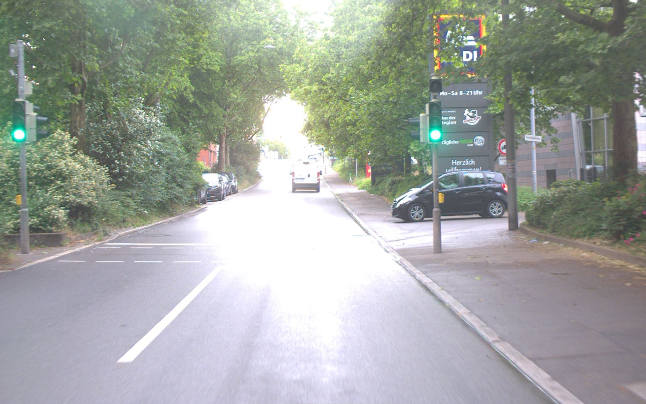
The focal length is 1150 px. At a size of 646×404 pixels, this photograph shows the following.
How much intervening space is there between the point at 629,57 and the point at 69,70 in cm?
1374

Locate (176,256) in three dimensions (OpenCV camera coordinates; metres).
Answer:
(-2.81, 1.13, 22.45)

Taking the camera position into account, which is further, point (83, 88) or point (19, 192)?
point (83, 88)

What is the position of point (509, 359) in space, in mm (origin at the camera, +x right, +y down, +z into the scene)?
(1645, 1403, 10064)

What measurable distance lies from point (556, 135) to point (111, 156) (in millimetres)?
22749

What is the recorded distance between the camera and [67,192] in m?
26.3

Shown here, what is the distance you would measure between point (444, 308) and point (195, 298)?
323 cm

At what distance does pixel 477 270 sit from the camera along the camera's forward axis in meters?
18.9

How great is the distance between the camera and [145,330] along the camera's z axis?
11649mm

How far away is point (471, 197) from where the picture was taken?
1442 inches

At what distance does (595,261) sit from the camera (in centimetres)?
1955

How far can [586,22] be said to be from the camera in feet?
83.8

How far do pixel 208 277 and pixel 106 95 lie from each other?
733 inches

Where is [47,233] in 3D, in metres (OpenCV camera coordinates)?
(-6.02, 0.78, 25.43)

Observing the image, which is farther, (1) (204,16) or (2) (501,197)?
(1) (204,16)

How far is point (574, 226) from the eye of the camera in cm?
2366

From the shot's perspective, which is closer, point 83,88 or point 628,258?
point 628,258

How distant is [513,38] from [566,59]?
82.8 inches

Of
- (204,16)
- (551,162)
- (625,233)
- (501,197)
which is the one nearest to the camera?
(625,233)

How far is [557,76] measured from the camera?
79.3ft

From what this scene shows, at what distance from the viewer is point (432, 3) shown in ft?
86.6

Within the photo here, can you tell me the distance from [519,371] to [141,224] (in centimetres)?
2479

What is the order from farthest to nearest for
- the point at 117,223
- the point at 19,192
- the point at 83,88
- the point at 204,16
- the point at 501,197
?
the point at 204,16
the point at 501,197
the point at 83,88
the point at 117,223
the point at 19,192
